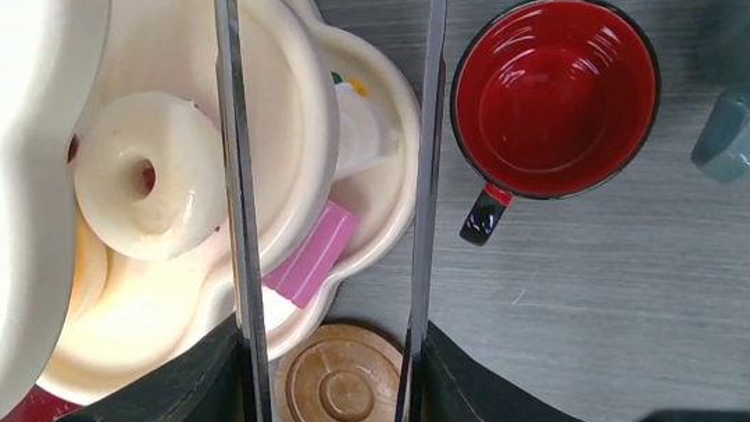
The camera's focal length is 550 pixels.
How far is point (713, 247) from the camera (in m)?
0.309
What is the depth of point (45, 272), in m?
0.131
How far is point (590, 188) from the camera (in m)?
0.242
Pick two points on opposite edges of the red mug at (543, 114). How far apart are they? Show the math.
Real size ≈ 8.7 cm
Edge pixels: (494, 19), (582, 191)
Apparent size = sqrt((582 - 494)^2 + (191 - 19)^2) = 193 px
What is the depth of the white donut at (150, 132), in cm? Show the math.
Real size ≈ 6.7 cm
Edge pixels: (143, 93), (155, 259)
Apparent size = sqrt((155 - 143)^2 + (259 - 93)^2) = 166 px
Distance from the camera = focal length * real size / apparent size = 550 * 6.7 / 166 = 22.2 cm
